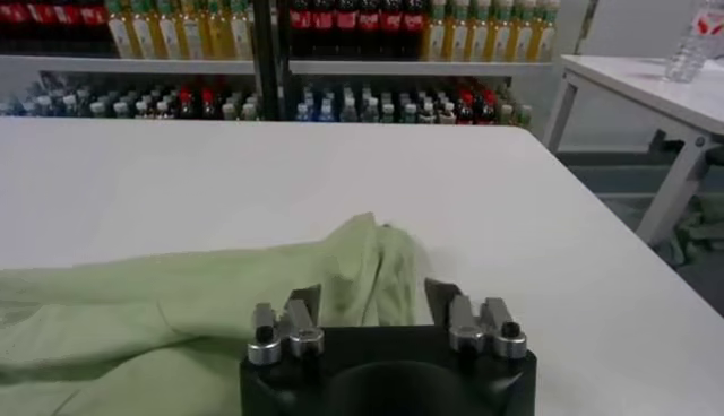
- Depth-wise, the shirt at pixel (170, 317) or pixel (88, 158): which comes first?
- the shirt at pixel (170, 317)
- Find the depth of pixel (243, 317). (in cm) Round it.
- around 25 cm
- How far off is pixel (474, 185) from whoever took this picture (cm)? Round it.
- around 44 cm
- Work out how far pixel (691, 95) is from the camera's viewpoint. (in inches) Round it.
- around 31 in
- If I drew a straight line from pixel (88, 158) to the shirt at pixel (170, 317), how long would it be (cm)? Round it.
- around 33 cm
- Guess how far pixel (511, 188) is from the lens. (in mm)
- around 441 mm
